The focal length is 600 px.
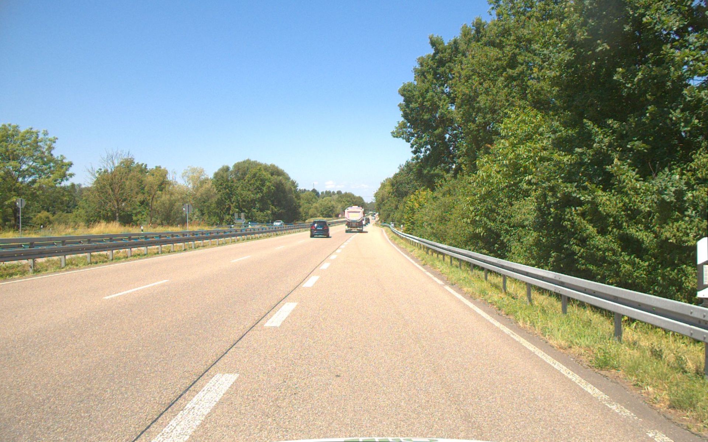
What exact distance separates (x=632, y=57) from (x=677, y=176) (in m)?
3.25

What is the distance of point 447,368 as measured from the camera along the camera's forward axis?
6486 millimetres

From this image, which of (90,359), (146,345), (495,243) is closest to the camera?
(90,359)

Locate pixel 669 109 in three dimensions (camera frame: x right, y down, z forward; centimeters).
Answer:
(547, -181, 1052)

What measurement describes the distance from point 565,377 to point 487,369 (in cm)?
79

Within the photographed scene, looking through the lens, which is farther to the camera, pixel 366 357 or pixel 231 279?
pixel 231 279

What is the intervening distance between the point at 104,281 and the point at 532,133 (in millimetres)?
13554

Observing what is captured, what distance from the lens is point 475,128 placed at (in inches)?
974

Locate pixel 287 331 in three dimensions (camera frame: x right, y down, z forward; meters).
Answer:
(-1.04, 1.57, 8.55)

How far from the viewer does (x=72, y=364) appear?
6573 mm

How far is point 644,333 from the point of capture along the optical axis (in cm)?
839

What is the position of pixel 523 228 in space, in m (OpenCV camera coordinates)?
(4.12, 0.27, 15.01)

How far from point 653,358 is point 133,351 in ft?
19.2

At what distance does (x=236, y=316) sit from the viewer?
998 centimetres

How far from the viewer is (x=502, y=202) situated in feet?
62.5

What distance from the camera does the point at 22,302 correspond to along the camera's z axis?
1162 centimetres

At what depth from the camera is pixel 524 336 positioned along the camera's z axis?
8.42 meters

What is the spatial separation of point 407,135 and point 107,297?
91.5 ft

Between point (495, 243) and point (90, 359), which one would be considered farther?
point (495, 243)

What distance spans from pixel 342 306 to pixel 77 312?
467 cm

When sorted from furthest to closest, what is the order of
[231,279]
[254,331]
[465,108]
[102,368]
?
1. [465,108]
2. [231,279]
3. [254,331]
4. [102,368]

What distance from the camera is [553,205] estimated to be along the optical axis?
1391 cm
